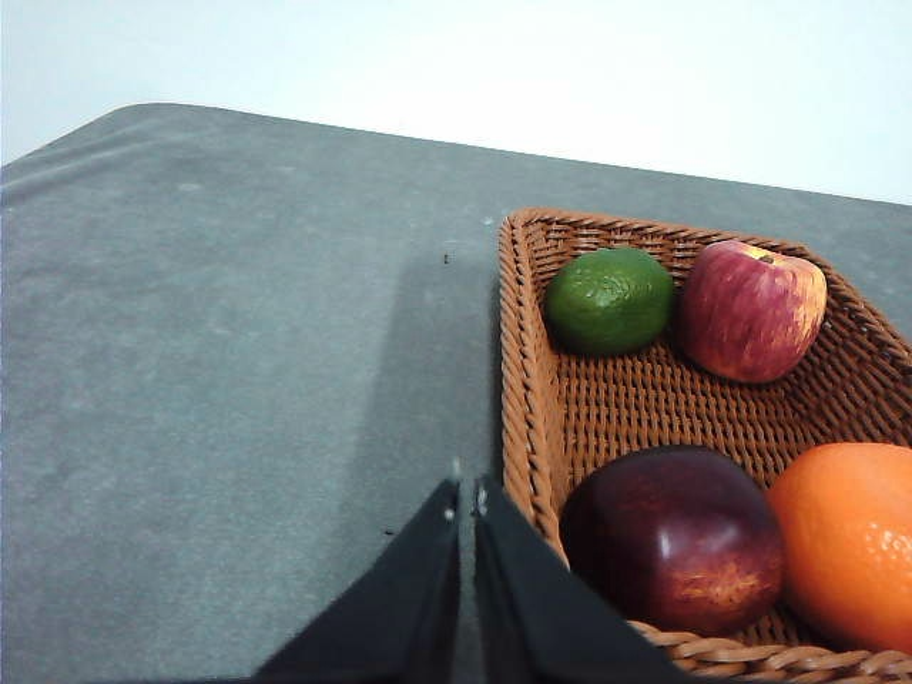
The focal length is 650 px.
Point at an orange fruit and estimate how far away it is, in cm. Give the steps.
Position in the image: (851, 542)
Endpoints: (840, 443), (840, 636)
Size in the image = 636 - 443 = 193 px
Actual size ~ 6.6 cm
Distance from the camera = focal length * actual size / size in the image = 650 * 6.6 / 193 = 22.2 cm
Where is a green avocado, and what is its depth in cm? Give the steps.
Position in the image: (612, 299)
Endpoints: (601, 248), (617, 353)
Size in the image = sqrt((617 - 601)**2 + (353 - 248)**2) = 106 px
Actual size ~ 5.8 cm
Distance from the camera = focal length * actual size / size in the image = 650 * 5.8 / 106 = 35.6 cm
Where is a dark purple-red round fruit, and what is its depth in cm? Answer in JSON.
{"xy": [673, 536], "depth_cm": 19.2}
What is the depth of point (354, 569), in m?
0.246
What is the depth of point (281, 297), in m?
0.403
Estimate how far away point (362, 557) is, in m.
0.251
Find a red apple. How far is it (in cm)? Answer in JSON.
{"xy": [751, 308], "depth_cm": 32.5}
